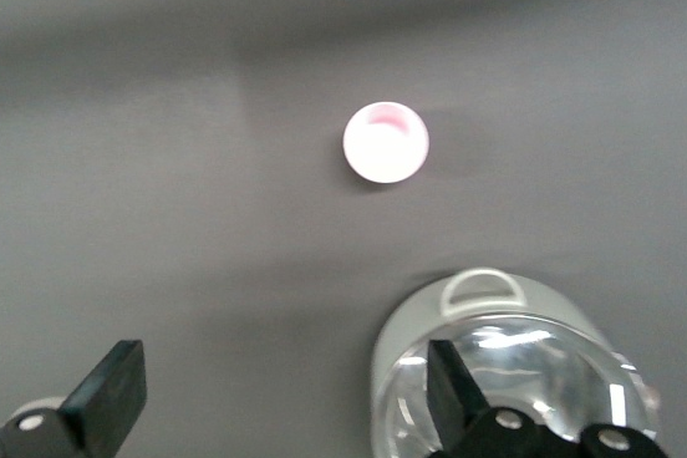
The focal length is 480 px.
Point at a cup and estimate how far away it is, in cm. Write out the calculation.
Pixel: (386, 142)
Edges: (342, 143), (428, 143)
Apparent span = 428 - 342 = 86 px
Physical span: about 9.0 cm
Depth = focal length * physical span / apparent span = 480 * 9.0 / 86 = 50.2 cm
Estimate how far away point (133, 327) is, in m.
0.621
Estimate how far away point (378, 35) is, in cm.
53.1
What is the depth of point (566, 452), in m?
0.100
